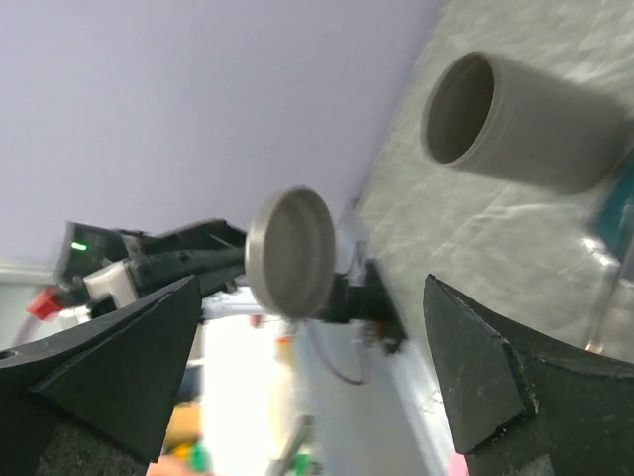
1. closest to cam between the point at (618,333) and the point at (286,102)?
The point at (618,333).
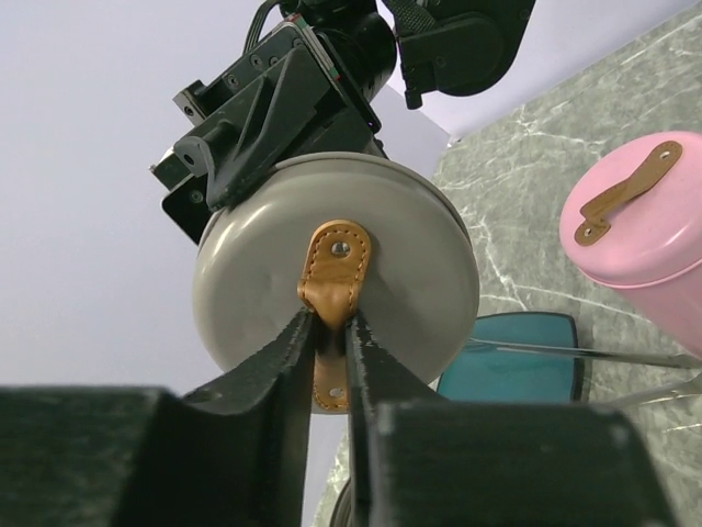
2. closest to cam between the point at (411,326) and the point at (237,98)?
The point at (411,326).
